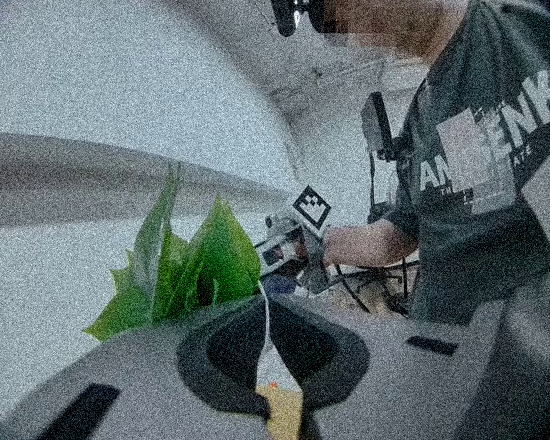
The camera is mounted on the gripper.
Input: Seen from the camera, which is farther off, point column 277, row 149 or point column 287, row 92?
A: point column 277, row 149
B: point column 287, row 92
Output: B
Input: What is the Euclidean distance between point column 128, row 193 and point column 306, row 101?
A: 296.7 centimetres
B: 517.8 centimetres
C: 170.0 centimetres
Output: A
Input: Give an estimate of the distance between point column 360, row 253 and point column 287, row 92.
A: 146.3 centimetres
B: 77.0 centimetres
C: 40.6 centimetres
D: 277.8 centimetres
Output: D
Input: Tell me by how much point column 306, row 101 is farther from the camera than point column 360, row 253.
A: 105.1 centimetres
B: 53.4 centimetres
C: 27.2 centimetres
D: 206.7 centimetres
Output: D
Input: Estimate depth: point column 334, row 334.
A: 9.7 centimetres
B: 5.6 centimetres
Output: B
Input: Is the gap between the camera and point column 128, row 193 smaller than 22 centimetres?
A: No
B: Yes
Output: A
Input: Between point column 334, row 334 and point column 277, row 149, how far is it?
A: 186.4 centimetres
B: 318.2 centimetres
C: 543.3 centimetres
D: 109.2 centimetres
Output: A
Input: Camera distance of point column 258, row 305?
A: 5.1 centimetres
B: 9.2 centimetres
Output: B
